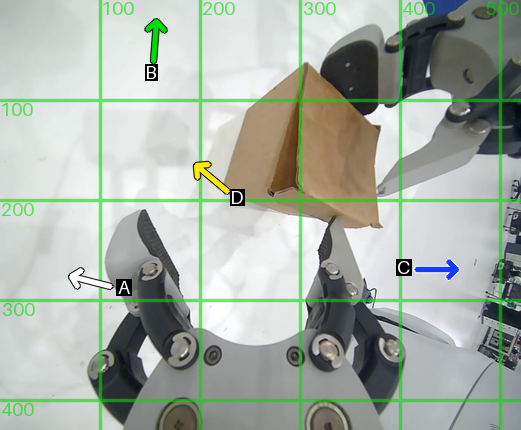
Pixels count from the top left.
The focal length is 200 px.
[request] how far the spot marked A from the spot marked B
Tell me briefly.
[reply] approx 7.8 inches
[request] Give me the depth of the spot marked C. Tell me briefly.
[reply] About 108.0 inches from the camera.
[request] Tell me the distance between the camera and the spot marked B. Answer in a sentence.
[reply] That's 5.3 inches.
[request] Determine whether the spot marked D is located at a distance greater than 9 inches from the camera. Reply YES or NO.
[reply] NO.
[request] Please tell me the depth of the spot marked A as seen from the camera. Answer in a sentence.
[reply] I'd estimate 5.3 inches.
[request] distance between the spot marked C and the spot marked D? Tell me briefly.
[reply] About 162.9 inches.
